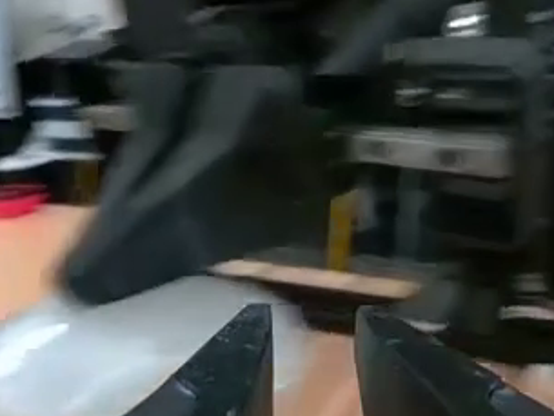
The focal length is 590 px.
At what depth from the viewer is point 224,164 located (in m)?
0.169

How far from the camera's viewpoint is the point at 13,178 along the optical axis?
247.0 centimetres

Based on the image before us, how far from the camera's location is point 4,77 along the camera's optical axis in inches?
145.41

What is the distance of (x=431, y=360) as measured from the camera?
8.0cm

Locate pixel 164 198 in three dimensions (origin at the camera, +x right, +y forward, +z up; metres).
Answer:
(-0.031, 0.162, 0.002)

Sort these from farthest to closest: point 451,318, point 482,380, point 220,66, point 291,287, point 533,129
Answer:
point 291,287 > point 451,318 > point 220,66 > point 533,129 > point 482,380

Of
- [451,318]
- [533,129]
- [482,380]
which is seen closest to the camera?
[482,380]

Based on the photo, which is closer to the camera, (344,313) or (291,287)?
(344,313)

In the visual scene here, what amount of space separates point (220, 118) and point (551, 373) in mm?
429

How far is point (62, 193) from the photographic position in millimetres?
2407

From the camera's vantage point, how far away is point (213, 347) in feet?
0.277

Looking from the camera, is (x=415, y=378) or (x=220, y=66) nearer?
(x=415, y=378)

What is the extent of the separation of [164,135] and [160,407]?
0.119 metres

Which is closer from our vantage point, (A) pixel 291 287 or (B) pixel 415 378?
(B) pixel 415 378

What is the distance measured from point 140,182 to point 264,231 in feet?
0.128

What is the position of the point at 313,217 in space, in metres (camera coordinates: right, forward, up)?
(0.011, 0.183, -0.003)

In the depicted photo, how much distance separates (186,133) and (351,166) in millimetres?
52

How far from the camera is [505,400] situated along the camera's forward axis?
68 mm

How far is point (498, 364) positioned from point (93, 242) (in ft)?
1.454

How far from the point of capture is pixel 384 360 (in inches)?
3.34

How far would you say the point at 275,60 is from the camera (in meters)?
0.175

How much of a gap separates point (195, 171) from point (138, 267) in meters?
0.031

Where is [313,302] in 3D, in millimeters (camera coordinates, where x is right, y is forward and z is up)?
(38, 626, -101)
